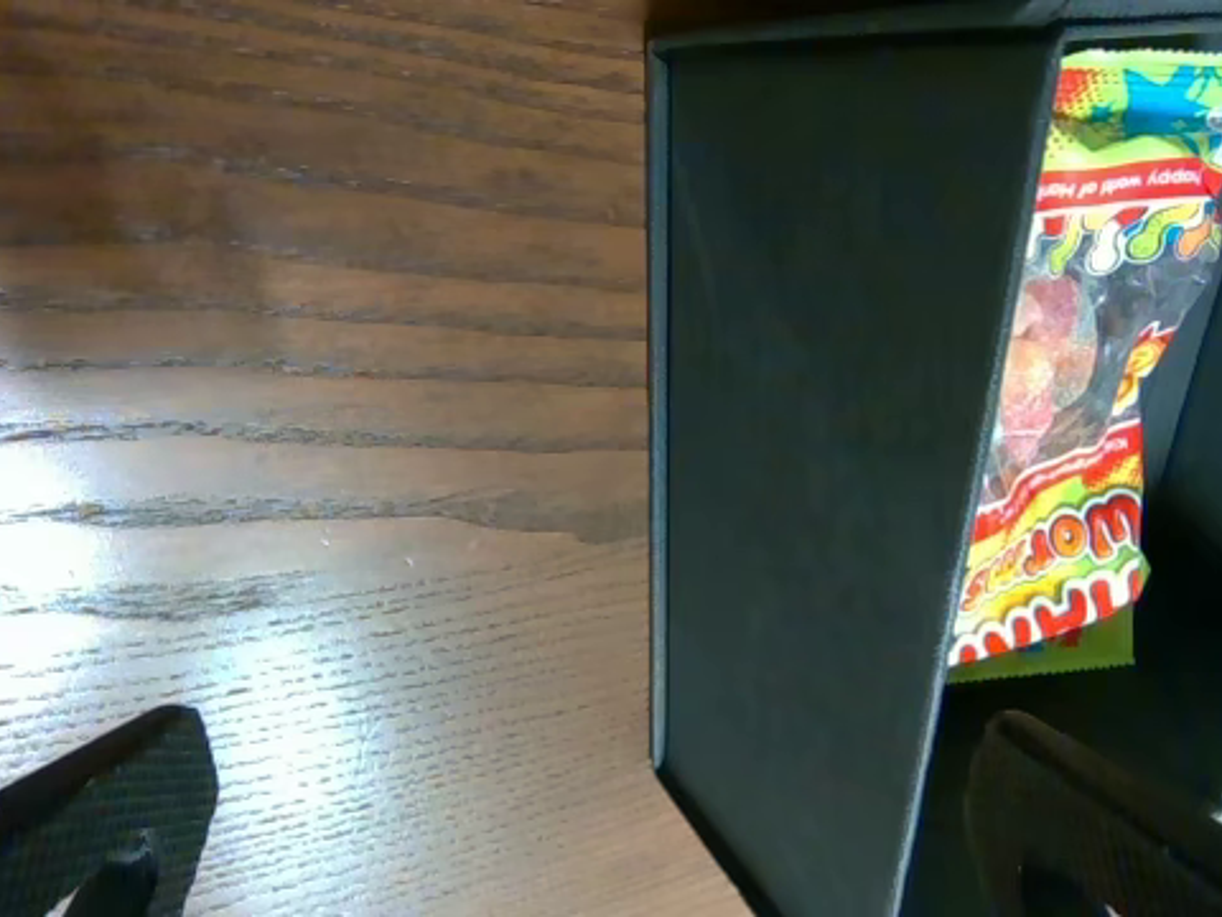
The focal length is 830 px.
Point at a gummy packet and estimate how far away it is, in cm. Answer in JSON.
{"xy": [1151, 105], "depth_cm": 17.9}
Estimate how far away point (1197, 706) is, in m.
0.229
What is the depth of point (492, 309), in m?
0.155
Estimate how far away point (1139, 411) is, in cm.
23.5
